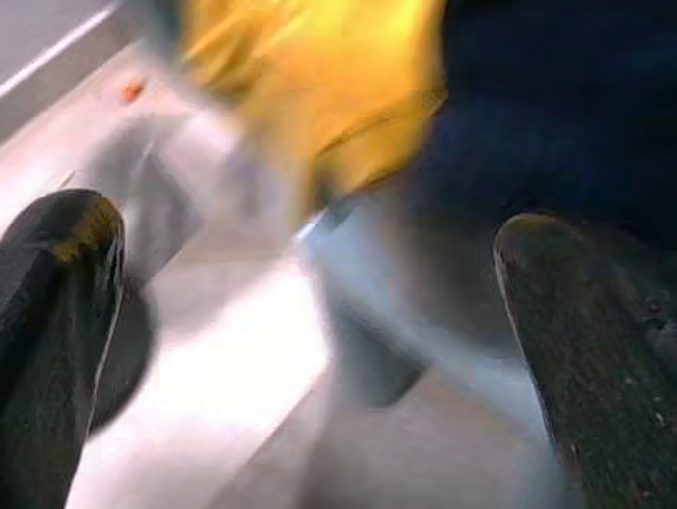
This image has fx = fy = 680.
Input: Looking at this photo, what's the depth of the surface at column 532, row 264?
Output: I'd estimate 9.5 centimetres.
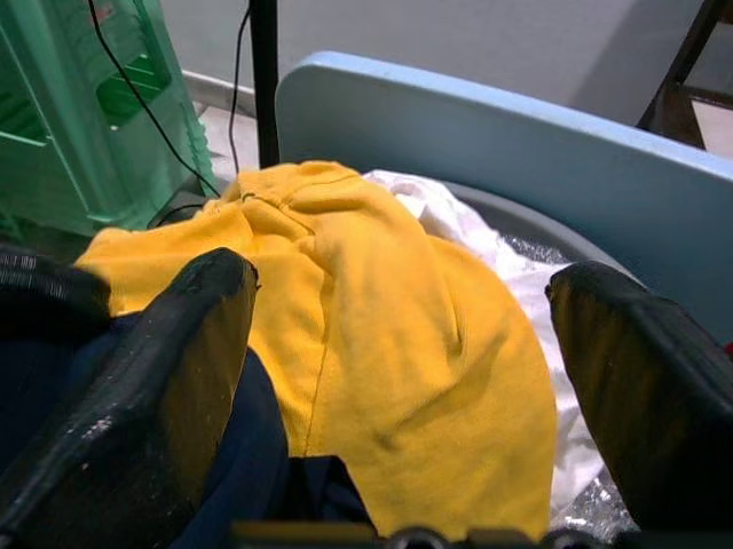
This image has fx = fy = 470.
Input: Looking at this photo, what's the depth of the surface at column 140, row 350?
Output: I'd estimate 6.3 centimetres.
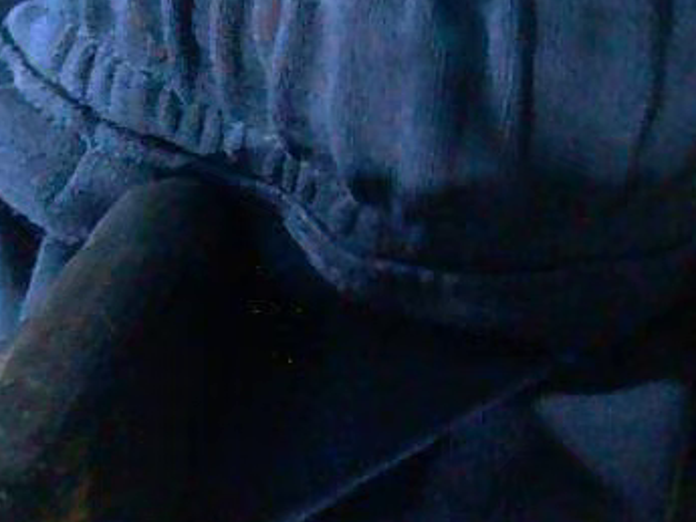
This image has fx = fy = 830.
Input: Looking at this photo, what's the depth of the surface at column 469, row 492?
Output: I'd estimate 8.5 centimetres.
